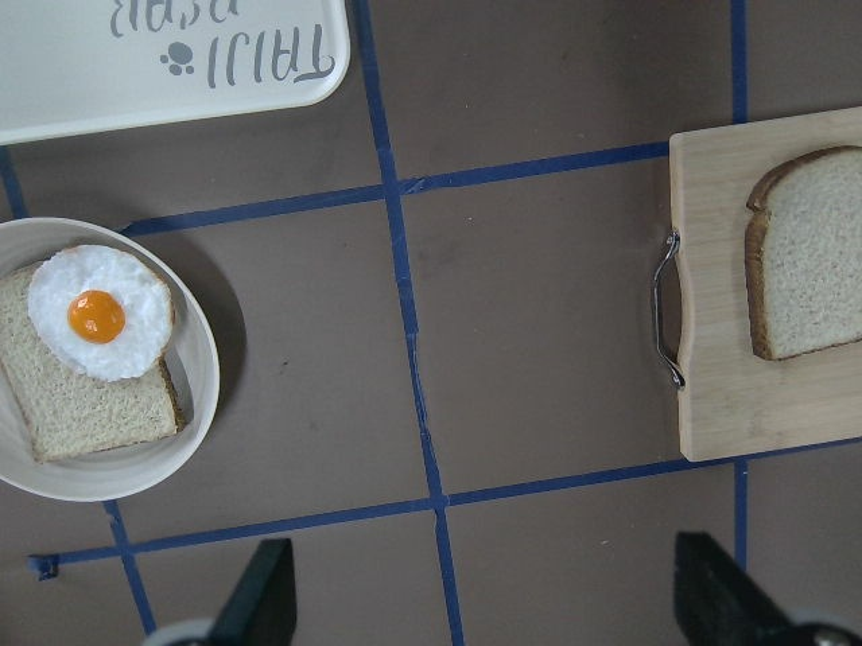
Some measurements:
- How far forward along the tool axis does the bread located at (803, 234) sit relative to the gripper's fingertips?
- 26.6 centimeters more.
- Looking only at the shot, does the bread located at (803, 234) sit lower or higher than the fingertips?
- In the shot, the bread located at (803, 234) appears higher than the fingertips.
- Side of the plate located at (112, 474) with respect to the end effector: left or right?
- From what I can see, left.
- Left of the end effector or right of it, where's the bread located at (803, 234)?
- Hmm, right.
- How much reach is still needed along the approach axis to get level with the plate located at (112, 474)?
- Roughly 28.1 centimeters.
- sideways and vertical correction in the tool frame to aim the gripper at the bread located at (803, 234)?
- It's 23.2 centimeters right and 8.7 centimeters up in the gripper's frame.
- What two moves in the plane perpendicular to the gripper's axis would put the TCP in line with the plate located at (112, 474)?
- In the gripper's frame, pointing the fingers straight at the plate located at (112, 474) calls for a shift of 24.4 centimeters left and 8.3 centimeters down.
